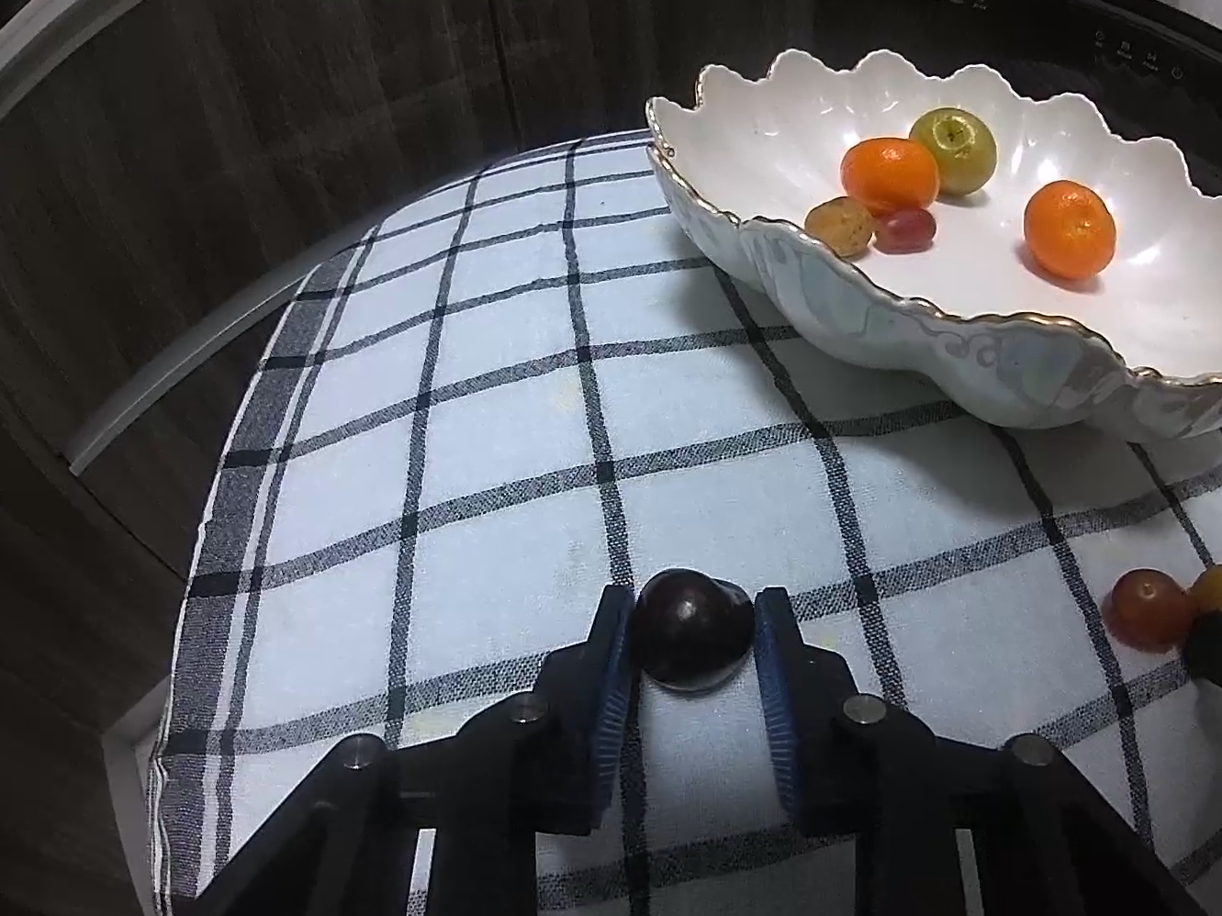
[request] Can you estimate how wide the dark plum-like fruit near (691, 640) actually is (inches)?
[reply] Roughly 1.0 inches.
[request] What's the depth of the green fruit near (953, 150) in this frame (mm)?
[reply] Roughly 227 millimeters.
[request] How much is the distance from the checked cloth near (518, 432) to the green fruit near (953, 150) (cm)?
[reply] Roughly 24.0 centimeters.
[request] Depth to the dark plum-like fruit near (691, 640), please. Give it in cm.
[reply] Roughly 11.0 centimeters.
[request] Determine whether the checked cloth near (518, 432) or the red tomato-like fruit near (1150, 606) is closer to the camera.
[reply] The red tomato-like fruit.
